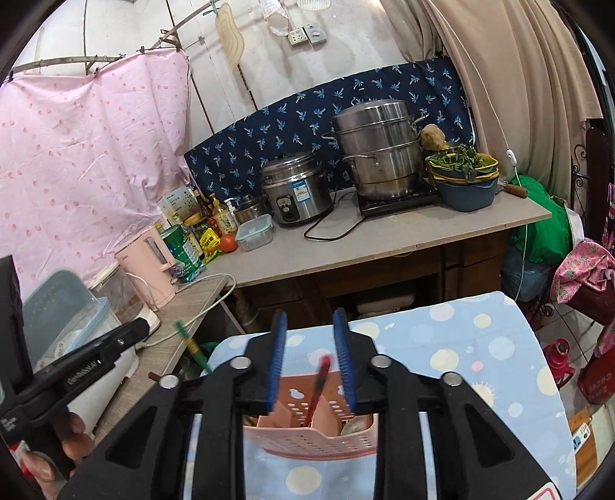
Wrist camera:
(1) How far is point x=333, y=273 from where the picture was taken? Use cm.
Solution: I'd estimate 75.9 cm.
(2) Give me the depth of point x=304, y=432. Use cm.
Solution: The camera is 17.9 cm from point x=304, y=432.
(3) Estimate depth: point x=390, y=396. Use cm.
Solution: It's roughly 6.0 cm from the lens.
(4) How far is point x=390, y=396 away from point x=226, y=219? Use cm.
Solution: About 111.4 cm, straight-line.
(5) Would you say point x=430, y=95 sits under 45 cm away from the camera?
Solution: No
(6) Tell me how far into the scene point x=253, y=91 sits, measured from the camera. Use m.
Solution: 0.991 m.
